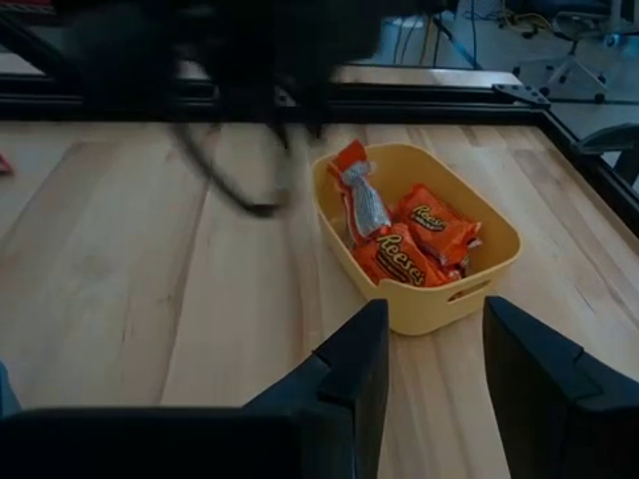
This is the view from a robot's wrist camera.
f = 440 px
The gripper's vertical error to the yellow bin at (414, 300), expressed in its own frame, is 7 centimeters down.
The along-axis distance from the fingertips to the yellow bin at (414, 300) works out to 13 centimeters.
